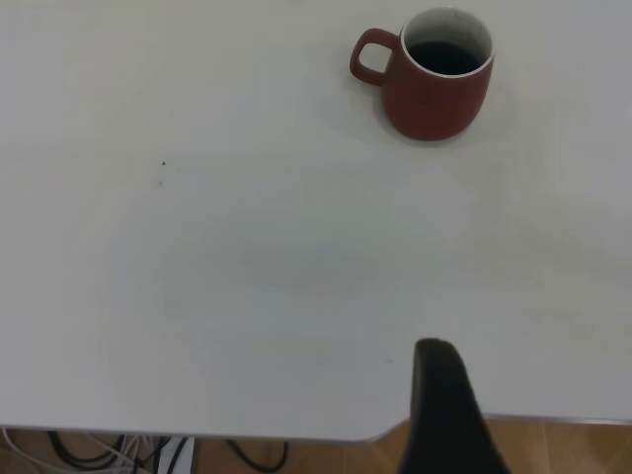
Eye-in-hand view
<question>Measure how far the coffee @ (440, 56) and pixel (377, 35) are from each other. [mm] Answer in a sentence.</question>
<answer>It comes to 59 mm.</answer>
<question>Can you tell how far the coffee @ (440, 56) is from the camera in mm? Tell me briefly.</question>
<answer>Roughly 538 mm from the viewpoint.</answer>
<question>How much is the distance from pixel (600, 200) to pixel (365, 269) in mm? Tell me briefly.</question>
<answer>224 mm or so.</answer>
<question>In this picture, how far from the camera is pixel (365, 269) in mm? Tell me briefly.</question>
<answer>Close to 512 mm.</answer>
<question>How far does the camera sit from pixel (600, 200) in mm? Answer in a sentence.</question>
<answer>It's roughly 548 mm from the lens.</answer>
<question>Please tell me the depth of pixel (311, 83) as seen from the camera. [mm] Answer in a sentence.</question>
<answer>Its depth is about 598 mm.</answer>
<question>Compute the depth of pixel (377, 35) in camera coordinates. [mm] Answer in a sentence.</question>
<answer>It's about 535 mm away.</answer>
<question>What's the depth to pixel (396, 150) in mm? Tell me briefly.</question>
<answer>566 mm.</answer>
